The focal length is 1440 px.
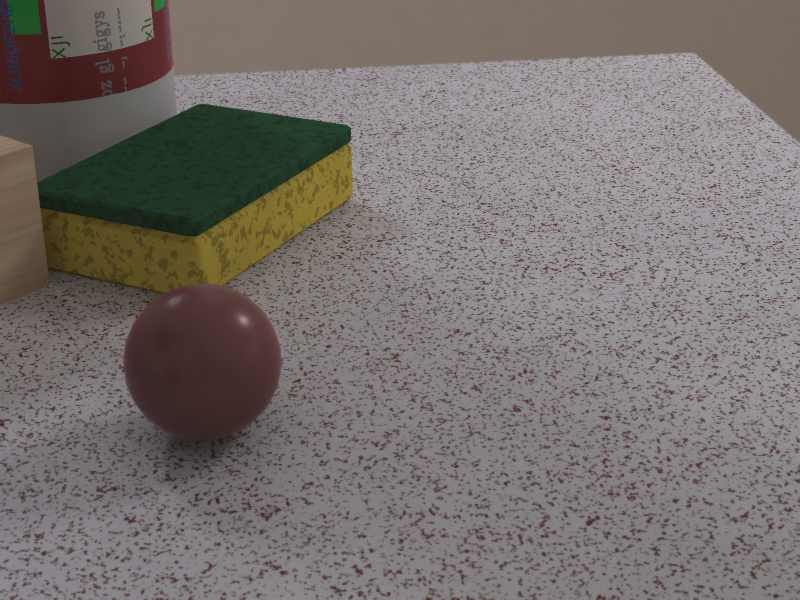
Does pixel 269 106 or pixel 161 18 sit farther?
pixel 269 106

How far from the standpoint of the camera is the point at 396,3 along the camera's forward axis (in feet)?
9.17

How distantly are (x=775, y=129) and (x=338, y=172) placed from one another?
19.6 centimetres

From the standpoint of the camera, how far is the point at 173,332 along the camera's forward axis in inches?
13.70

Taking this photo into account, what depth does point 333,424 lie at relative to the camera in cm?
37.6

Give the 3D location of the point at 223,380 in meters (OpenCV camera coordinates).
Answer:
(-0.043, 0.019, 0.348)

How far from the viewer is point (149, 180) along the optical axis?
464 mm

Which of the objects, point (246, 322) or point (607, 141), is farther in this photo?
point (607, 141)

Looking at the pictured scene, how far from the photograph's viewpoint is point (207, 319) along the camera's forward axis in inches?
13.76

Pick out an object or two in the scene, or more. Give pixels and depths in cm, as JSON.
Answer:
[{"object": "sponge", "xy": [194, 197], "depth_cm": 44.9}]

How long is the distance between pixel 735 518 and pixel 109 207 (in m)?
0.22

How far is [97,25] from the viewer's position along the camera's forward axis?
1.630 feet

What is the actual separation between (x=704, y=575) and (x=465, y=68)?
15.91 inches

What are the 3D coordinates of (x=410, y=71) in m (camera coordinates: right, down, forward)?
(0.005, -0.107, 0.676)

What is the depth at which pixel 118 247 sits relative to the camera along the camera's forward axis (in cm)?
44.9

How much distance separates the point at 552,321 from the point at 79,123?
0.19 m

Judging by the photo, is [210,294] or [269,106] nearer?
[210,294]

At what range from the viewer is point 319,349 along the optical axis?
1.363 feet
